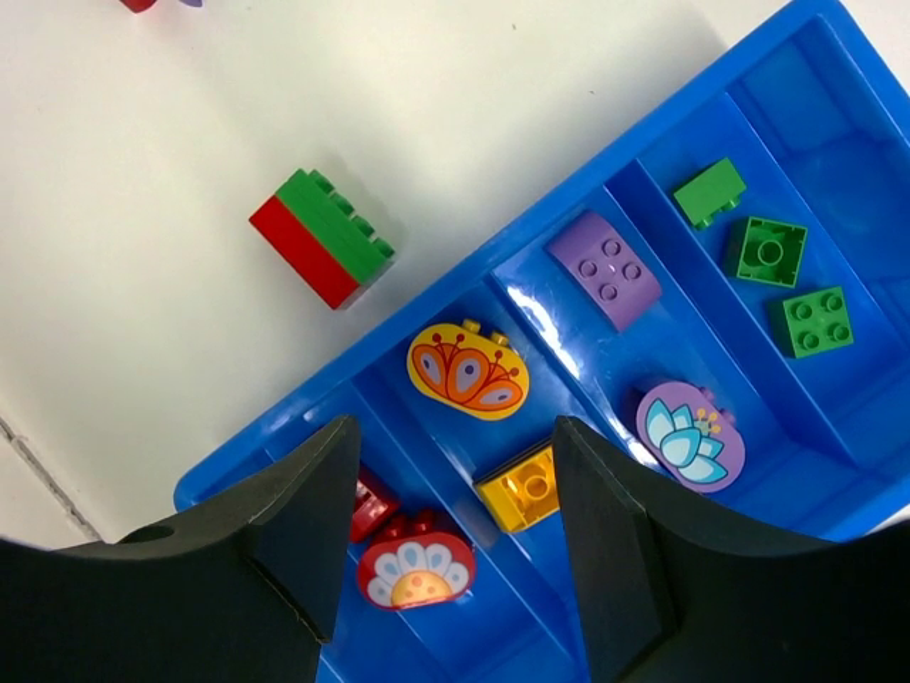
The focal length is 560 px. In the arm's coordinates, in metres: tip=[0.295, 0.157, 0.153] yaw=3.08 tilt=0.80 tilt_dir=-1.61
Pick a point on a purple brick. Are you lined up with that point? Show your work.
Purple brick: pixel (589, 248)
Spot straight below the gripper: (463, 377)
Offset right in the picture: about 0.063 m
Offset up in the picture: about 0.065 m
Picture right, in the arm's axes = (cos(yaw), sin(yaw)) = (cos(3.08), sin(3.08)) = (-0.998, 0.062)
Picture up, in the arm's axes = (-sin(yaw), cos(yaw)) = (-0.062, -0.998)
Move = offset right * picture right + offset up * picture up = 0.063 * (-0.998, 0.062) + 0.065 * (-0.062, -0.998) = (-0.067, -0.061) m
New position = tip + move = (0.295, 0.157) + (-0.067, -0.061) = (0.228, 0.096) m
Length of the move = sqrt((-0.067)^2 + (-0.061)^2) = 0.091 m
Lined up (within 0.02 m)? 0.091 >= 0.02, so no
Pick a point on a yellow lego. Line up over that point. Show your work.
Yellow lego: pixel (519, 491)
Spot straight below the gripper: (463, 377)
Offset right in the picture: about 0.029 m
Offset up in the picture: about -0.063 m
Picture right, in the arm's axes = (cos(yaw), sin(yaw)) = (cos(3.08), sin(3.08)) = (-0.998, 0.062)
Picture up, in the arm's axes = (-sin(yaw), cos(yaw)) = (-0.062, -0.998)
Move = offset right * picture right + offset up * picture up = 0.029 * (-0.998, 0.062) + (-0.063) * (-0.062, -0.998) = (-0.025, 0.065) m
New position = tip + move = (0.295, 0.157) + (-0.025, 0.065) = (0.270, 0.222) m
Length of the move = sqrt((-0.025)^2 + 0.065^2) = 0.070 m
Lined up before the move (within 0.02 m)? 0.070 >= 0.02, so no
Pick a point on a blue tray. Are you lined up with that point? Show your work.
Blue tray: pixel (801, 103)
Spot straight below the gripper: (463, 377)
Offset right in the picture: about 0.156 m
Offset up in the picture: about 0.129 m
Picture right, in the arm's axes = (cos(yaw), sin(yaw)) = (cos(3.08), sin(3.08)) = (-0.998, 0.062)
Picture up, in the arm's axes = (-sin(yaw), cos(yaw)) = (-0.062, -0.998)
Move = offset right * picture right + offset up * picture up = 0.156 * (-0.998, 0.062) + 0.129 * (-0.062, -0.998) = (-0.164, -0.119) m
New position = tip + move = (0.295, 0.157) + (-0.164, -0.119) = (0.131, 0.038) m
Length of the move = sqrt((-0.164)^2 + (-0.119)^2) = 0.203 m
Lined up (within 0.02 m)? 0.203 >= 0.02, so no
